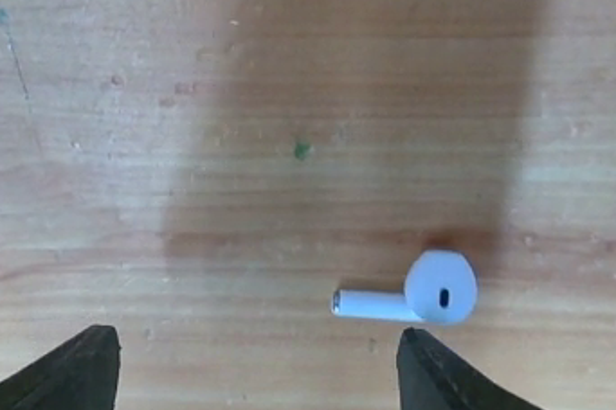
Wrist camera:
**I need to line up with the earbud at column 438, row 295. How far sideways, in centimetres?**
4.0 cm to the right, approximately.

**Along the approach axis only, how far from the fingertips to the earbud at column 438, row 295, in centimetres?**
Around 1.3 cm to go.

